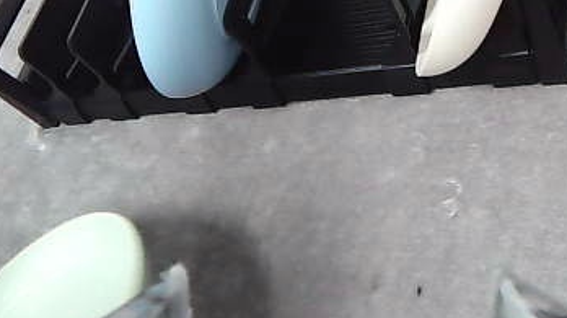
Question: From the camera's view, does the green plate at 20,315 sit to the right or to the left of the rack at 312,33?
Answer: left

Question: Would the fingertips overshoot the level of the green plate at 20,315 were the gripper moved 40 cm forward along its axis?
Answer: yes

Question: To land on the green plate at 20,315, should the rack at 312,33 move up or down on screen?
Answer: down

